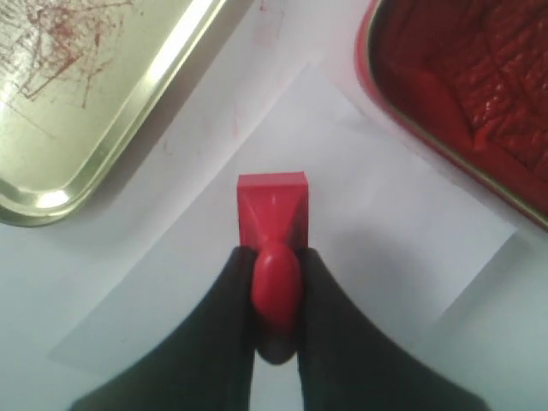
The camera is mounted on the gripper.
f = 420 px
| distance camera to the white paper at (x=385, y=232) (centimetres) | 16.6 |
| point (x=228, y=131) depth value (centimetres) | 15.7 |
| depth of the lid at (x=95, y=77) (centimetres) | 15.1 |
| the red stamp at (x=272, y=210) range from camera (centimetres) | 11.2 |
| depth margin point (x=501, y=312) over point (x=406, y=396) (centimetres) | 11.3 |
